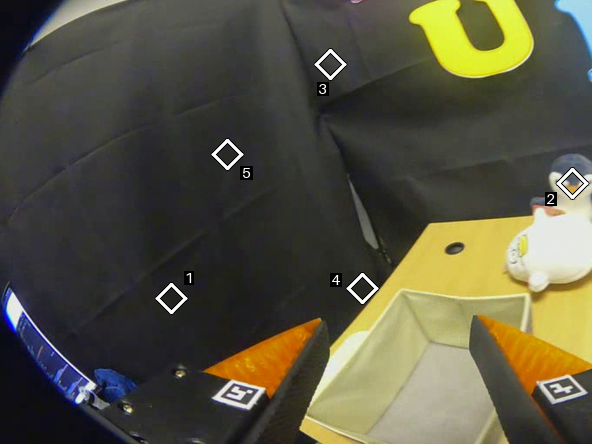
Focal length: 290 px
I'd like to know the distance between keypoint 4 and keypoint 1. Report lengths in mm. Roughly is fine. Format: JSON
{"value_mm": 735}
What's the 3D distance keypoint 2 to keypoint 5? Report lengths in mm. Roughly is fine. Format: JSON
{"value_mm": 860}
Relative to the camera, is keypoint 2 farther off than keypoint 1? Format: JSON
{"value": false}
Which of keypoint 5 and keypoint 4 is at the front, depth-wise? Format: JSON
{"value": "keypoint 5"}
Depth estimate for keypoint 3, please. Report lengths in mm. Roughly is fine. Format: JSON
{"value_mm": 864}
